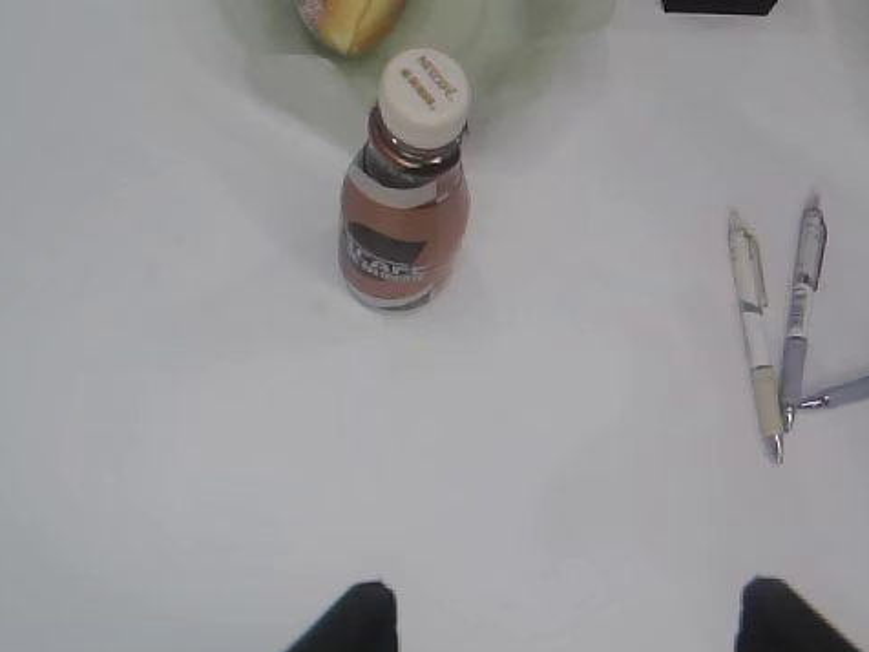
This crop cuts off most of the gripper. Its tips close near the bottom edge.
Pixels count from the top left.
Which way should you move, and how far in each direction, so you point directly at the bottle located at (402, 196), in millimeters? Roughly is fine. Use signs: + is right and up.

[-65, 23]

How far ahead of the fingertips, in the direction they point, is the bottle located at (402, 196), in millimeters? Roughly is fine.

267

